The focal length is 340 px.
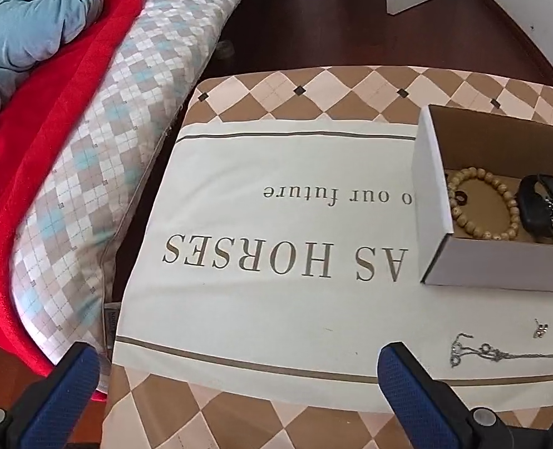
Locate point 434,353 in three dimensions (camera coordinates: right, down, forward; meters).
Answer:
(0.113, 0.088, 0.210)

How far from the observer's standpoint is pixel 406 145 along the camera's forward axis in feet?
1.025

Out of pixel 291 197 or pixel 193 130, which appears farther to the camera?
pixel 193 130

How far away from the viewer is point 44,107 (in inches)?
15.23

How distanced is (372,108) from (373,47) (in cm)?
107.1

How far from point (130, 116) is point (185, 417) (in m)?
0.367

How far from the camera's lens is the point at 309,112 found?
0.356 metres

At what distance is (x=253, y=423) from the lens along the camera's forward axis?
0.202m

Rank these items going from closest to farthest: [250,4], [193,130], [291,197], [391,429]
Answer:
[391,429]
[291,197]
[193,130]
[250,4]

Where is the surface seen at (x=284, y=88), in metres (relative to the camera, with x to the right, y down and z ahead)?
(0.012, -0.161, 0.384)

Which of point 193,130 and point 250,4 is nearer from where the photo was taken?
point 193,130

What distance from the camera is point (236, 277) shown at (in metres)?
0.264

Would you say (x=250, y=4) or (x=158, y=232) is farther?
(x=250, y=4)

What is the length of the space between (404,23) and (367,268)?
1.517 meters

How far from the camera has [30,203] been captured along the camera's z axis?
0.305 meters

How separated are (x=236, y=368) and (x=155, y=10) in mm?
669

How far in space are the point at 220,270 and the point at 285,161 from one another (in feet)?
0.401

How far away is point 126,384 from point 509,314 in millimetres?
303

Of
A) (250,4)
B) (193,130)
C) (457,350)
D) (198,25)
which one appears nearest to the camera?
(457,350)

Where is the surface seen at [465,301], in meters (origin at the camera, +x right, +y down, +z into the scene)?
(0.144, 0.055, 0.226)

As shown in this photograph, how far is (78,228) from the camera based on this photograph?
32.3 cm

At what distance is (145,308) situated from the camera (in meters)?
0.260

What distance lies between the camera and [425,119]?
23.3 cm
